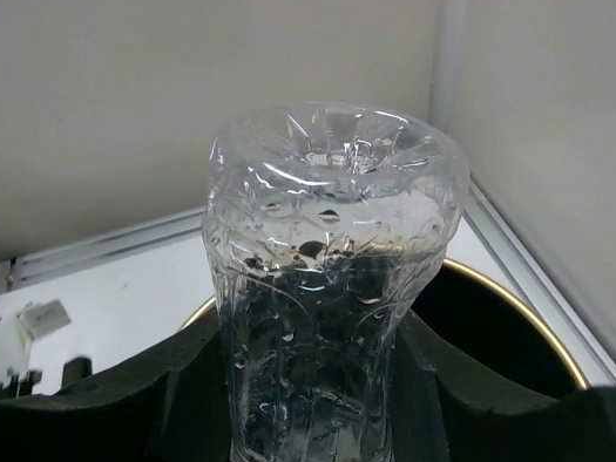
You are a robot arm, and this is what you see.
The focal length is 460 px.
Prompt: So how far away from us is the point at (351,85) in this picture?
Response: 0.66 metres

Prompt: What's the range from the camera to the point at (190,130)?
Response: 0.63 metres

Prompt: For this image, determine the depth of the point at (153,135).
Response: 0.62 metres

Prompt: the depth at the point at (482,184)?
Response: 0.67 metres

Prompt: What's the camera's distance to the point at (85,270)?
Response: 0.64 metres

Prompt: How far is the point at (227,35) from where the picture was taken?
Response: 0.56 metres

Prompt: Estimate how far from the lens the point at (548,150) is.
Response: 0.50 metres

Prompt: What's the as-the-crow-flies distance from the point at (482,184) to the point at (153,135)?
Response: 0.47 metres

